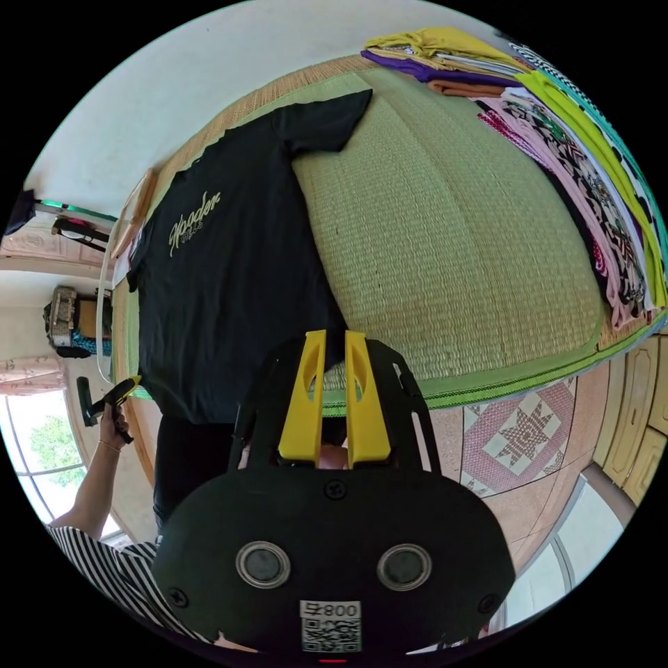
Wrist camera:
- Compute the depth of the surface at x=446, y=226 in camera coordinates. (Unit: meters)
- 0.179 m
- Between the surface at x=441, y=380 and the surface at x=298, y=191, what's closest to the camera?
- The surface at x=441, y=380
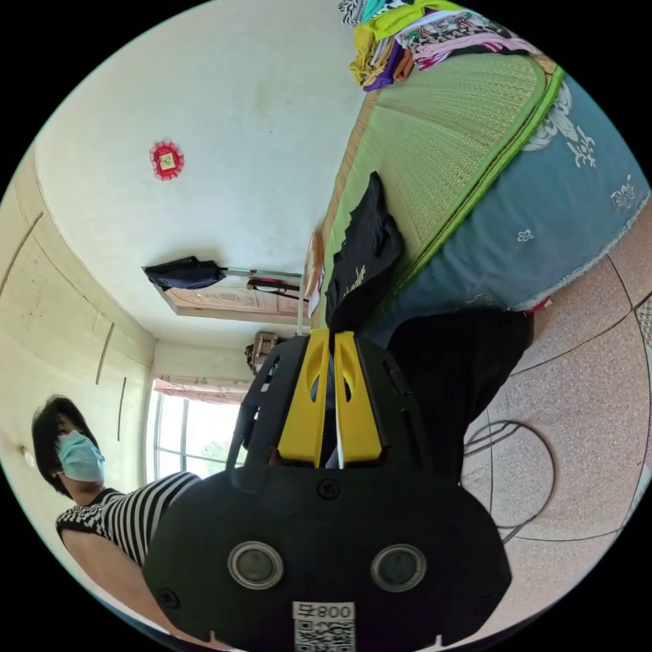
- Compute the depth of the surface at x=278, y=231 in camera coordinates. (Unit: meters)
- 1.416 m
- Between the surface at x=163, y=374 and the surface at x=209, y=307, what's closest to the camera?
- The surface at x=209, y=307
